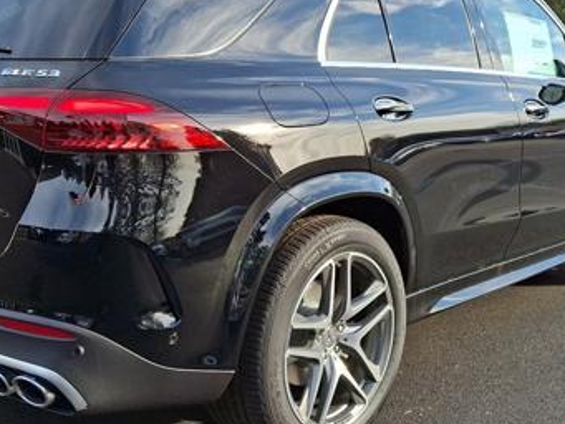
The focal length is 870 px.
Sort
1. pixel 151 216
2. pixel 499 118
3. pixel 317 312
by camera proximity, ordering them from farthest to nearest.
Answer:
1. pixel 499 118
2. pixel 317 312
3. pixel 151 216

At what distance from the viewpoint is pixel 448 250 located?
11.7ft

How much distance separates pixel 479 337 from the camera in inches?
169

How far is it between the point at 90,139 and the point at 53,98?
17 cm

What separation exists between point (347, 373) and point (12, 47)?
1.58 m

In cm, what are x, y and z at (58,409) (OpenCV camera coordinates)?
(-65, 58, 252)

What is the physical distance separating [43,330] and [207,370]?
1.65 feet

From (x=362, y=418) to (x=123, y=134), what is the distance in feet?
4.58

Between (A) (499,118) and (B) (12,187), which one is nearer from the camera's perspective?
(B) (12,187)

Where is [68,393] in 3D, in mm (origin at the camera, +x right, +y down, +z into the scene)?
(-604, 513, 2446)

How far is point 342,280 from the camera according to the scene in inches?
119

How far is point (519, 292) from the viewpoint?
511 centimetres

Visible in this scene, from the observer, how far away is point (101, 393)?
8.15 ft

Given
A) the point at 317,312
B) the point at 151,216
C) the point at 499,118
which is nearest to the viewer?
the point at 151,216

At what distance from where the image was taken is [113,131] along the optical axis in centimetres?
240

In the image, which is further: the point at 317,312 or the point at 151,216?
the point at 317,312

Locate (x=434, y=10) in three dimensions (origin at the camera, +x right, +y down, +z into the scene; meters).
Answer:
(0.65, -0.86, 3.72)

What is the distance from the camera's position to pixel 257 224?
8.69 feet

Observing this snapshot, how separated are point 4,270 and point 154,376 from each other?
53 cm

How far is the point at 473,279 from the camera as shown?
3.82 m

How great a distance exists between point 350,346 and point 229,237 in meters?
0.76

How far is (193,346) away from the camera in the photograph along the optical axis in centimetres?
256

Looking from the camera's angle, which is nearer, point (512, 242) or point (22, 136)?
point (22, 136)
